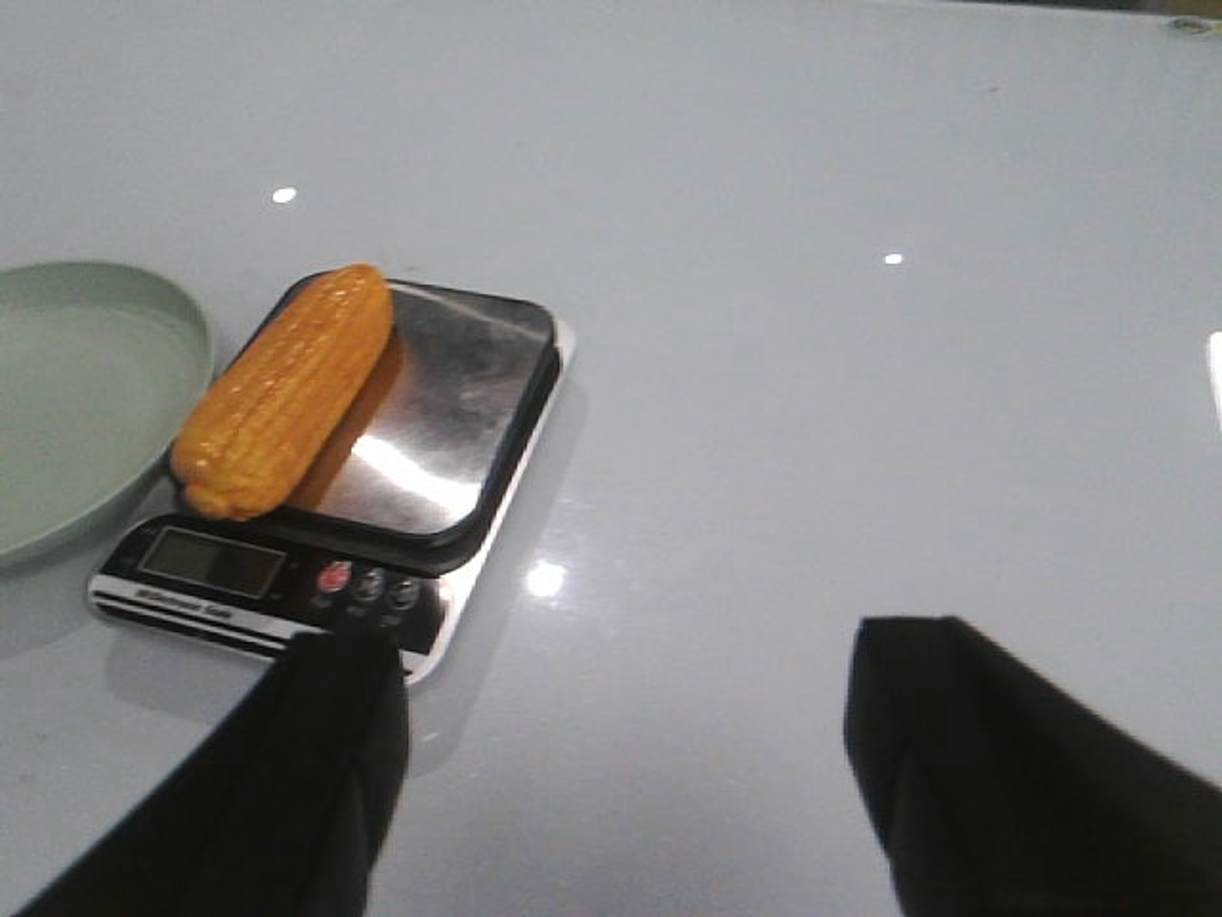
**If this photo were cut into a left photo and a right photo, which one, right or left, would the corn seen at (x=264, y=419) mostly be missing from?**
right

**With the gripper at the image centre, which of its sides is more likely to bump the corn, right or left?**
left

